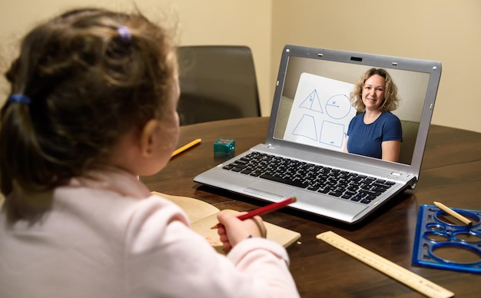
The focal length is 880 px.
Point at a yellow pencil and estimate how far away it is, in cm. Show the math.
Location: (454, 213)
Edges: (434, 202), (472, 224)
Apparent size = sqrt((472 - 434)^2 + (224 - 202)^2) = 44 px
Physical size: about 6.4 cm
Depth = focal length * physical size / apparent size = 880 * 6.4 / 44 = 128.0 cm
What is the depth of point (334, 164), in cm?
142.9
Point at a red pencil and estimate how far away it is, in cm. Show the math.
Location: (263, 210)
Edges: (210, 228), (295, 199)
Apparent size = sqrt((295 - 210)^2 + (228 - 199)^2) = 90 px
Physical size: about 11.8 cm
Depth = focal length * physical size / apparent size = 880 * 11.8 / 90 = 115.4 cm
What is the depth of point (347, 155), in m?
1.438
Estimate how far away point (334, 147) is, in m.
1.454
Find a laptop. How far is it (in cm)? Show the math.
Location: (325, 134)
Edges: (207, 185), (440, 74)
Apparent size = sqrt((440 - 207)^2 + (185 - 74)^2) = 258 px
Physical size: about 41.8 cm
Depth = focal length * physical size / apparent size = 880 * 41.8 / 258 = 142.6 cm
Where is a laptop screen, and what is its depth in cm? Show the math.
Location: (331, 90)
Edges: (276, 96), (434, 99)
Apparent size = sqrt((434 - 276)^2 + (99 - 96)^2) = 158 px
Physical size: about 26.4 cm
Depth = focal length * physical size / apparent size = 880 * 26.4 / 158 = 147.0 cm
